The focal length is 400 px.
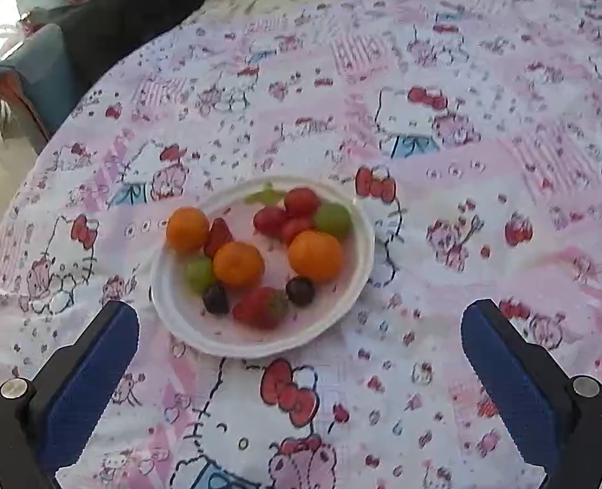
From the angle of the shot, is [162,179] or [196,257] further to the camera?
[162,179]

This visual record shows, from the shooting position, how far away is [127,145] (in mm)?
509

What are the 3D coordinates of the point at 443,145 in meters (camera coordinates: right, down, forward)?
(0.146, -0.098, 0.381)

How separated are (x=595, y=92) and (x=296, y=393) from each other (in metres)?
0.474

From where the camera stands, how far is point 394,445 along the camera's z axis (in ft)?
0.750

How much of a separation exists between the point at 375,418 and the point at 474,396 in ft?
0.218

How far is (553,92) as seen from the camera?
38.6 cm

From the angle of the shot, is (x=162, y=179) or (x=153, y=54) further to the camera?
(x=153, y=54)

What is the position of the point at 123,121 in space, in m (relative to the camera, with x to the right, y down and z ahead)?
(-0.270, -0.180, 0.542)

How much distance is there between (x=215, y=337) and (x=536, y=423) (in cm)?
27.8

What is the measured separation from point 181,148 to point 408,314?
36.7cm

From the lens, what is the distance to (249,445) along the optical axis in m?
0.247

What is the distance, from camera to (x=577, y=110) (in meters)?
0.356

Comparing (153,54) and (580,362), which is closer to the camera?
(580,362)

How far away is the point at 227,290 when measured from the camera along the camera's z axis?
13.51 inches

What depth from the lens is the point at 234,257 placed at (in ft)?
1.086

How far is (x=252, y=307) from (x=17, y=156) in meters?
0.925

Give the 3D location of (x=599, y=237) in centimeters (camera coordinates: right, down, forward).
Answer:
(24.5, 0.3, 26.3)

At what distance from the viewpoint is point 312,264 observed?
31.9 cm

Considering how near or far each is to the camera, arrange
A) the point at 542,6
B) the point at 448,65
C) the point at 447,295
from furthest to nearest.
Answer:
the point at 542,6, the point at 448,65, the point at 447,295

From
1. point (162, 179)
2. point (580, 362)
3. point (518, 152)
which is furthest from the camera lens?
point (162, 179)

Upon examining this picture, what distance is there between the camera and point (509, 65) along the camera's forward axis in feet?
1.468

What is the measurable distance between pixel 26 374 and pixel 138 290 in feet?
0.486
